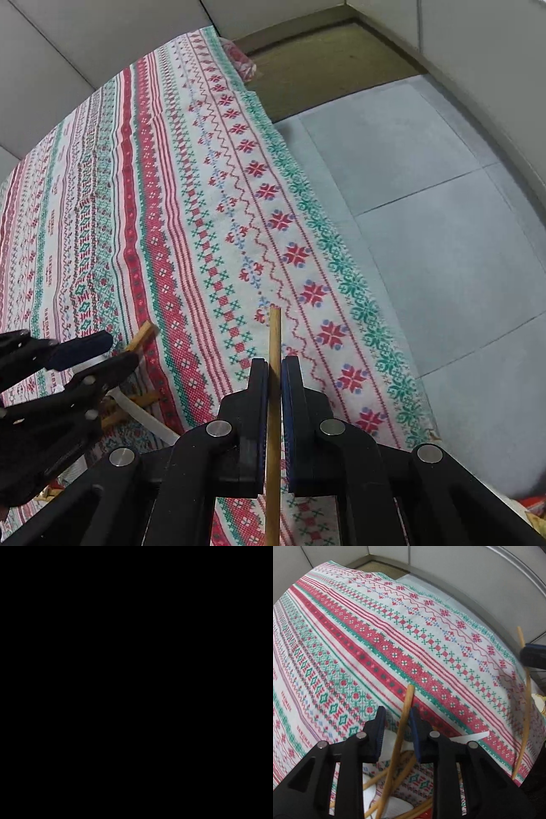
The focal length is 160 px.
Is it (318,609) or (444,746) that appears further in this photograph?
(318,609)

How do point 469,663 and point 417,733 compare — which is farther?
point 469,663

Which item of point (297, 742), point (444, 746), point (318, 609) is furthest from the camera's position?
point (318, 609)

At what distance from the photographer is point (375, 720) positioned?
8.6cm

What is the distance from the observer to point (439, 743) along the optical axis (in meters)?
0.065

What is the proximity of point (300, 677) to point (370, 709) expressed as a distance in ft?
0.381

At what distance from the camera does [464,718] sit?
0.137m

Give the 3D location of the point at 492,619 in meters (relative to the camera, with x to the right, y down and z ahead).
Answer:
(0.397, -0.287, 0.460)

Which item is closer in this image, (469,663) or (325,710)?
(325,710)

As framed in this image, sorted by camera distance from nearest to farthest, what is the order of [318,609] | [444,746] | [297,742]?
1. [444,746]
2. [297,742]
3. [318,609]

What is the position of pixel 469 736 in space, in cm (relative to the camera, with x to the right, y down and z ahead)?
(7.2, 6.3, 13.2)

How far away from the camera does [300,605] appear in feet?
0.524

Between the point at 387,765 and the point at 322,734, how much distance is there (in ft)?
0.281

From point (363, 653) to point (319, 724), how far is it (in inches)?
4.12

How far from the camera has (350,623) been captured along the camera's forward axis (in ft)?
0.503

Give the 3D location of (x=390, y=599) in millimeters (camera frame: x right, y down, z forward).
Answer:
(-26, -123, 163)

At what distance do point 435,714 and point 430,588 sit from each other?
0.699m

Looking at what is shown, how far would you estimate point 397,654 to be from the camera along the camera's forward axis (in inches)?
5.74

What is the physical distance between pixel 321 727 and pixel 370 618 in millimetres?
156

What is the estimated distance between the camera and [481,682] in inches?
5.75

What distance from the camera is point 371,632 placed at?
0.149 meters

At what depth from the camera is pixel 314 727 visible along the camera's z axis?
12.3 centimetres

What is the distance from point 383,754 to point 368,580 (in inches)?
10.78
